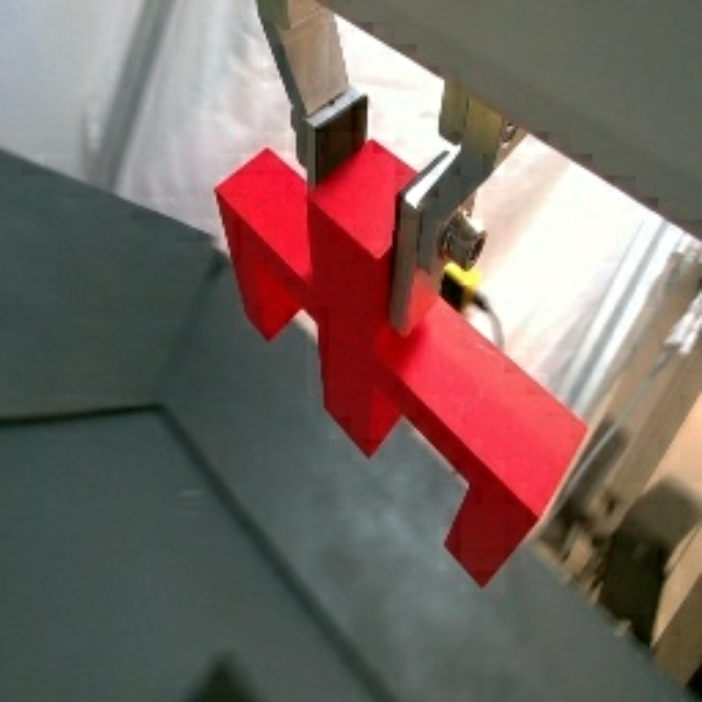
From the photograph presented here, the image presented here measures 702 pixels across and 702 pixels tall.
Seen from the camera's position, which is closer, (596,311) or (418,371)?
(418,371)

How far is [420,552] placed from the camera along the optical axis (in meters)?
0.48

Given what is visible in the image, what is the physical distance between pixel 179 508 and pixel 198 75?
0.68 metres

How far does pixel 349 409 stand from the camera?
0.600 ft

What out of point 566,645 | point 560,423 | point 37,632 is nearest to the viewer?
point 560,423

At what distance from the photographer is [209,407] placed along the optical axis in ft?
1.84

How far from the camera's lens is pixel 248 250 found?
18.9 cm

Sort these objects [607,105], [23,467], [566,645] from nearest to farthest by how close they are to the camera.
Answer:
[607,105], [23,467], [566,645]

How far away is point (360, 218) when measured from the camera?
12.7 cm

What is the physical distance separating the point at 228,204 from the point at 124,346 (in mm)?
417

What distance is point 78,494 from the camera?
39.9cm

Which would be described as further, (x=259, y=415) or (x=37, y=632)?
(x=259, y=415)

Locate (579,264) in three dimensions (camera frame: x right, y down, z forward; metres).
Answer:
(0.318, -0.090, 0.571)

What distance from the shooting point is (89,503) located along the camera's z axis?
399mm

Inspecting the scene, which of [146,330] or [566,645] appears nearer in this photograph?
[566,645]

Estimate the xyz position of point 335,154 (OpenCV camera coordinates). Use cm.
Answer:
(-0.2, -4.7, 13.4)

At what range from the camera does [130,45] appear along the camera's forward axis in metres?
0.92

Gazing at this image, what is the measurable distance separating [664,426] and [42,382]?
3457 mm

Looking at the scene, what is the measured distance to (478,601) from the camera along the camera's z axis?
0.46m

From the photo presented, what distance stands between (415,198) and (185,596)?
0.37m

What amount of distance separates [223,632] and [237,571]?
6.3cm

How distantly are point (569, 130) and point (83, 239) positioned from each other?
0.55 meters

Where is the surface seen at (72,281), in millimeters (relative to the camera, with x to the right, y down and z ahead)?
(-301, -61, 475)
